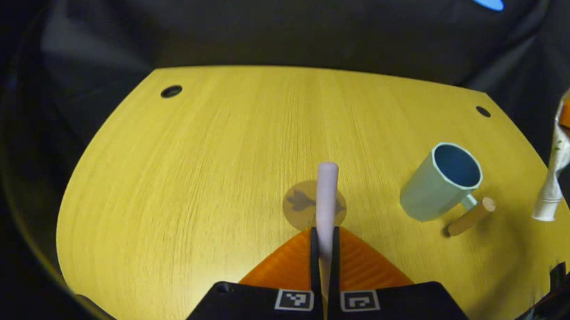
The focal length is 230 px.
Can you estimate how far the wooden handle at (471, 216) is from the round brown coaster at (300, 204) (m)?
Around 0.218 m

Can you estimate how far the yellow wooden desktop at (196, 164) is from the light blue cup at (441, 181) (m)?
Around 0.329 m

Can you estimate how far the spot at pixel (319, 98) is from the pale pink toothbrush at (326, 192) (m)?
Around 0.368 m

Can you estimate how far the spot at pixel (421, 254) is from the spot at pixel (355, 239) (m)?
Around 0.181 m

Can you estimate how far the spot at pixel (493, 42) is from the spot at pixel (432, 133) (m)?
Around 0.465 m

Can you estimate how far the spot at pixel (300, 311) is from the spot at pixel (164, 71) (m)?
Around 0.682 m

